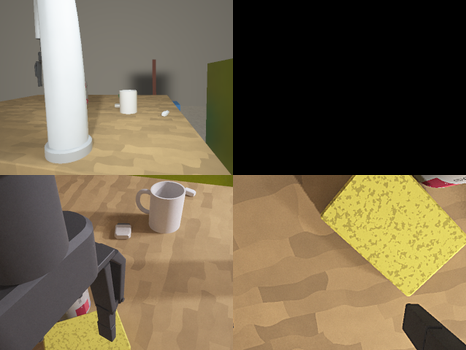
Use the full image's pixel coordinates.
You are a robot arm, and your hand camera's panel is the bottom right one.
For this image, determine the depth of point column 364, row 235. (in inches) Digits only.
7
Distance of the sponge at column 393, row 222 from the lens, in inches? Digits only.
7
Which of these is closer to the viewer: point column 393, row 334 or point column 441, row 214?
point column 441, row 214
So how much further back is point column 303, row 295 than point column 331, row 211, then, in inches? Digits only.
2
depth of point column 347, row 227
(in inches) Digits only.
7
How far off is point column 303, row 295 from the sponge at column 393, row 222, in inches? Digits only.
5
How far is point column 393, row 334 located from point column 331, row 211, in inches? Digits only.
6
